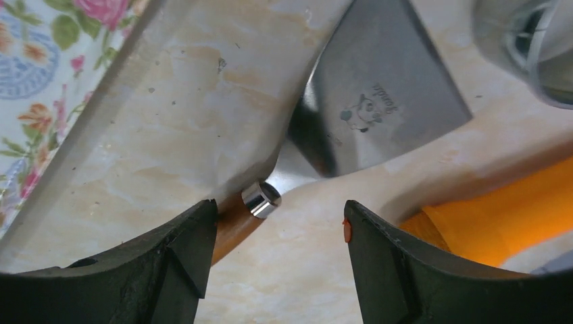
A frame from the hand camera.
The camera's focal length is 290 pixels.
How much do the fingers need to go left or right to get in line with the wooden-handled blade at column 382, row 94?
1. right 4.7 centimeters
2. left 4.7 centimeters
=> 1
How far into the scene is the wooden-handled blade at column 382, row 94, counting from the camera?
1. 13.2 centimeters
2. 8.8 centimeters
=> 1
